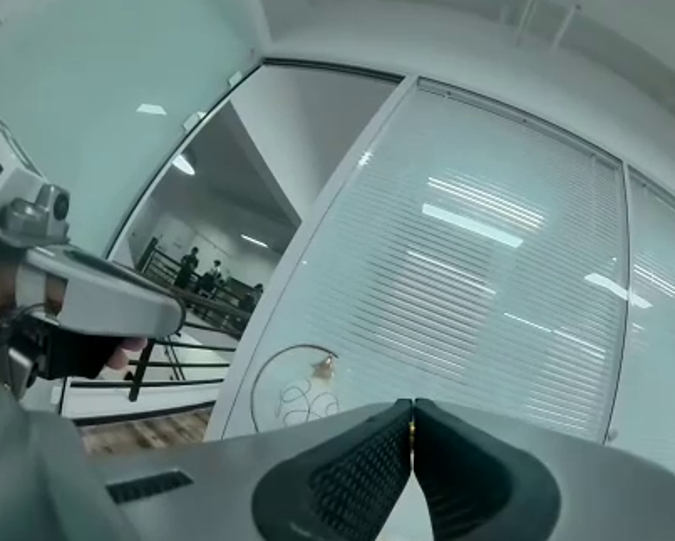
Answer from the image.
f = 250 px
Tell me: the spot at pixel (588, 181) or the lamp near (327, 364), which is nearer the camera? lamp near (327, 364)
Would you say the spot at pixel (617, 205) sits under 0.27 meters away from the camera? nope
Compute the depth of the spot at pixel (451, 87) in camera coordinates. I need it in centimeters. 90.2
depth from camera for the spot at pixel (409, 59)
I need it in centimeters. 100.3
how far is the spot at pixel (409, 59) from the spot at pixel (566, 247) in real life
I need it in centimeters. 113.3
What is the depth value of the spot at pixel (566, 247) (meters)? 0.606
